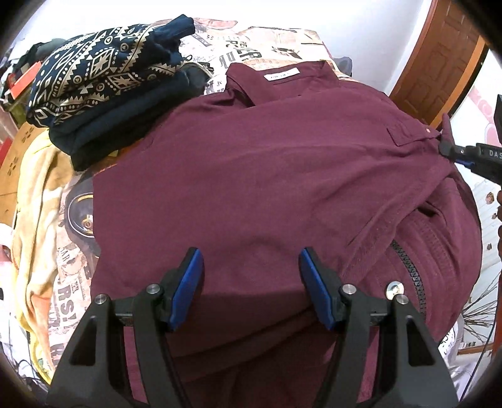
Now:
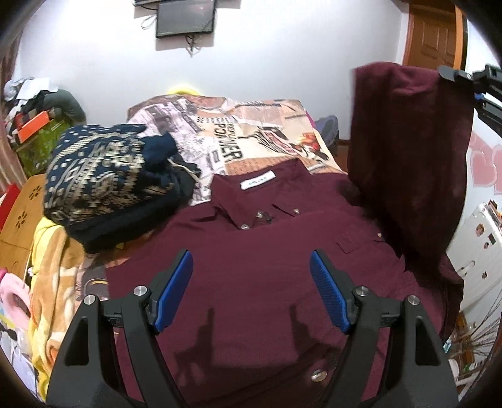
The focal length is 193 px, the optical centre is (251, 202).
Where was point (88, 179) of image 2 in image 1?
[83, 59]
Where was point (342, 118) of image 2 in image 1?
[355, 65]
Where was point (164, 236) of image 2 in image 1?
[167, 125]
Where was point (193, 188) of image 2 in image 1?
[205, 85]
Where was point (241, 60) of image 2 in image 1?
out of view
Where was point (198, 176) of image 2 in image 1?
[210, 72]
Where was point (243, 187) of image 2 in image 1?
[265, 78]
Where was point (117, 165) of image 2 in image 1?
[120, 39]
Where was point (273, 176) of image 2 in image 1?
[297, 72]
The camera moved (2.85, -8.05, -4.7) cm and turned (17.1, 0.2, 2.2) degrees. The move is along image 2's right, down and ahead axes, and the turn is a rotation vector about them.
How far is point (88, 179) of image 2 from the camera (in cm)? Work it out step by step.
In image 1: (83, 59)
Lens distortion: too large to triangulate
Depth by eye: about 18.3 cm
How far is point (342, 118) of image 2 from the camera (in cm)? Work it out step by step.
In image 1: (355, 65)
Lens distortion: too large to triangulate
Depth by eye: about 166.1 cm
